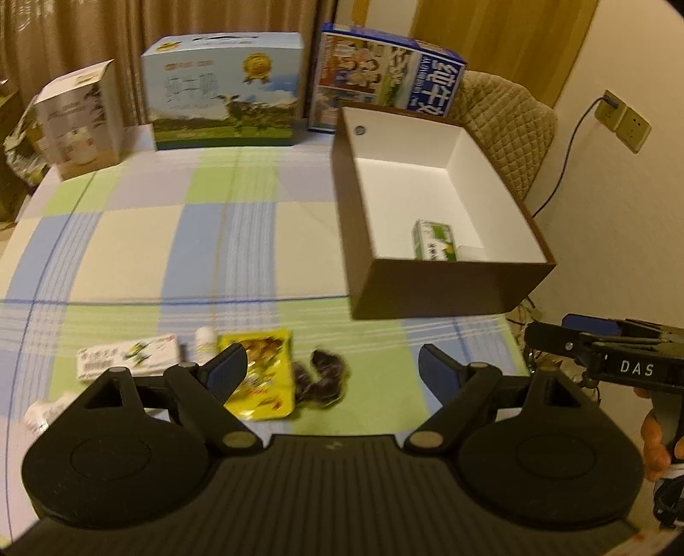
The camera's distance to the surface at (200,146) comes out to 21.1 inches.
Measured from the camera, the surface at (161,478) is 1.7 inches away.
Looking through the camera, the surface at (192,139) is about 20.4 inches away.
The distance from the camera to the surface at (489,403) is 3.0 inches.
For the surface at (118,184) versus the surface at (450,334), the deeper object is the surface at (118,184).
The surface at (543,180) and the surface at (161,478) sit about 40.9 inches from each other.
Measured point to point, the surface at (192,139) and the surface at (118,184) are 6.4 inches apart.
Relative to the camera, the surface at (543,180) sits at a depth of 30.7 inches.
